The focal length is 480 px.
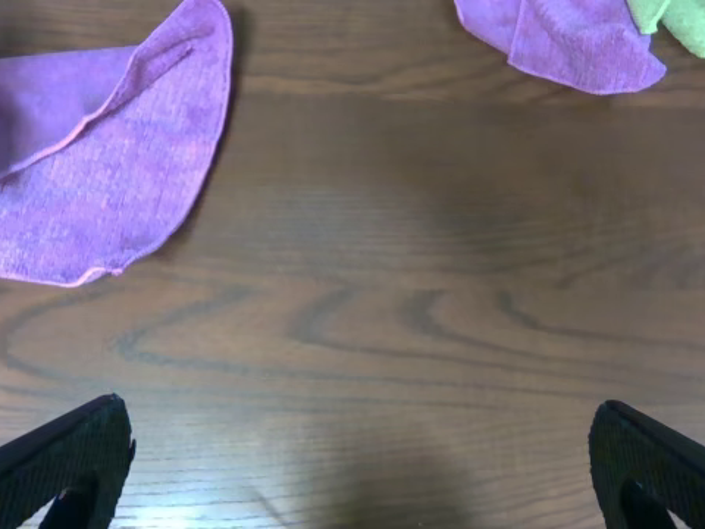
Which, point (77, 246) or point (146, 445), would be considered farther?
point (77, 246)

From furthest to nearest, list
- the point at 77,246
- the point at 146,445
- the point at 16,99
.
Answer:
the point at 16,99 > the point at 77,246 > the point at 146,445

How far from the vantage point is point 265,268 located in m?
0.394

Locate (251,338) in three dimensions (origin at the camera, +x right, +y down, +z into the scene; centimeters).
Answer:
(-8.0, 5.9, 38.0)

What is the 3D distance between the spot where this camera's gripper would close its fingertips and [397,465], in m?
0.295

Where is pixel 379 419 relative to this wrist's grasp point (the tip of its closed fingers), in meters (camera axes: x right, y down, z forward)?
(0.021, 0.086, 0.276)

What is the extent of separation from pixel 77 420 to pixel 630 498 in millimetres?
97

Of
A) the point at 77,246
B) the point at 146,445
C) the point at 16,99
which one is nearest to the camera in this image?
the point at 146,445

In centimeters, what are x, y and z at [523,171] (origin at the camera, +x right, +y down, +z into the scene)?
(15.5, -8.5, 42.9)

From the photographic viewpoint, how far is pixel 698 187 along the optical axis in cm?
43.6

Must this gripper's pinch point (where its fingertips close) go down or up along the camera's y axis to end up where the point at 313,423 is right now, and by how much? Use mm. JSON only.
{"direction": "down", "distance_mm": 88}

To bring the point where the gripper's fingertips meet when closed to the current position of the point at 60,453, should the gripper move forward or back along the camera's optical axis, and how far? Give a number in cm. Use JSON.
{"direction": "back", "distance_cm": 2.1}

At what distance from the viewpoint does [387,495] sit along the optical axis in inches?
14.09

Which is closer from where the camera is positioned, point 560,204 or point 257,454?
point 257,454

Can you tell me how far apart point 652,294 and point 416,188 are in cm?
22.4

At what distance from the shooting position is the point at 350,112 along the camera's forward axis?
43.3 cm

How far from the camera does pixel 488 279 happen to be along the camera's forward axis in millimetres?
403

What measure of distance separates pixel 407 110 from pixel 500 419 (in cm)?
27.9

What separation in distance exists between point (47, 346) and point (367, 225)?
271 millimetres

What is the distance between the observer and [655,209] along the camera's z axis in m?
0.428

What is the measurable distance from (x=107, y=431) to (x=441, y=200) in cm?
36.3

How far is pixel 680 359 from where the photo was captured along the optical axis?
396 mm

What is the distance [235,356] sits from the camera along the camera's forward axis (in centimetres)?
37.6

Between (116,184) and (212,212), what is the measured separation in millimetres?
84

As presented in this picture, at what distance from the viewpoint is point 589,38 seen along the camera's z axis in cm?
40.2

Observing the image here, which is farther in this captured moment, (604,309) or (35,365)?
(604,309)

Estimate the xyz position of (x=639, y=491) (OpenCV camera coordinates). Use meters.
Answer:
(0.050, 0.039, 0.081)
